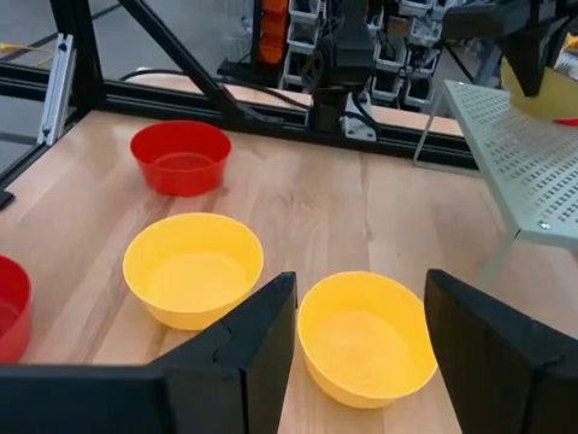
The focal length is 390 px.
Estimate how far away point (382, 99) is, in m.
2.166
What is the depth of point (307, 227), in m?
0.469
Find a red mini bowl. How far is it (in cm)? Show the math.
Location: (180, 148)
Edges: (135, 158), (226, 158)
Apparent span = 226 - 135 = 91 px
True span ≈ 11.0 cm
Depth = focal length × true span / apparent span = 390 × 11.0 / 91 = 47.1 cm
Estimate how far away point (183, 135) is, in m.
0.516
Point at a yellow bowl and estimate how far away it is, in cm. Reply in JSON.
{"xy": [361, 327], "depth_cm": 36.8}
